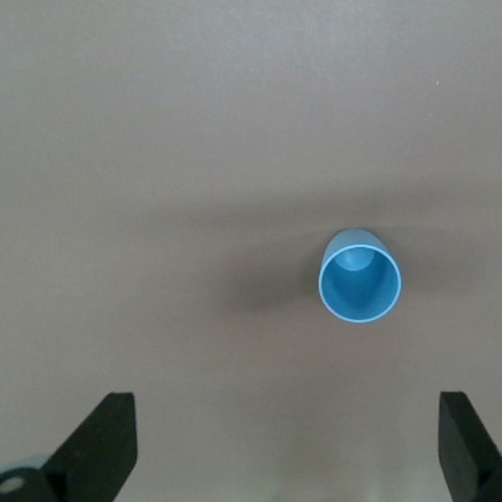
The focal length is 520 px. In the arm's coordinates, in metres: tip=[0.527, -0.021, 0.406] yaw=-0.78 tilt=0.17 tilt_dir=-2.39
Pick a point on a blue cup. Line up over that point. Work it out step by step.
Blue cup: pixel (359, 278)
Spot straight below the gripper: (313, 168)
Gap right in the image ≈ 0.047 m
Gap up in the image ≈ -0.120 m
Image right, in the arm's axes = (cos(yaw), sin(yaw)) = (cos(-0.78), sin(-0.78)) = (0.711, -0.703)
Image up, in the arm's axes = (-sin(yaw), cos(yaw)) = (0.703, 0.711)
Move = gap right × image right + gap up × image up = 0.047 × (0.711, -0.703) + (-0.120) × (0.703, 0.711) = (-0.051, -0.118) m
Target = tip + move = (0.527, -0.021) + (-0.051, -0.118) = (0.476, -0.139) m
Distance to move = √((-0.051)² + (-0.118)²) = 0.129 m
Lined up before moving (within 0.02 m)? 0.129 ≥ 0.02, so no
